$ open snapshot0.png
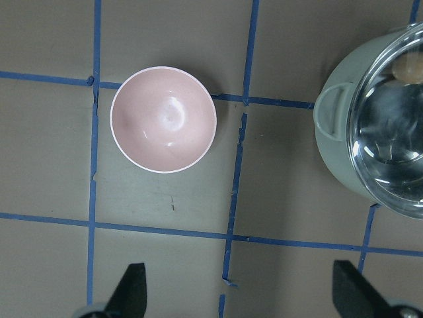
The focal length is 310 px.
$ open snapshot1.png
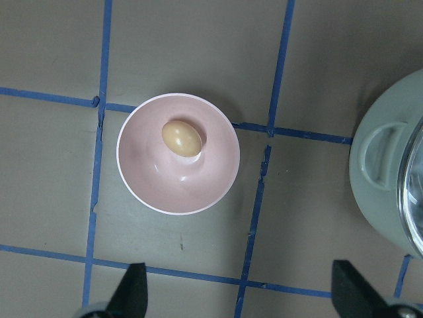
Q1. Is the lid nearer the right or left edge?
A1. right

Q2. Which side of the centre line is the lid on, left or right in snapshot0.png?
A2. right

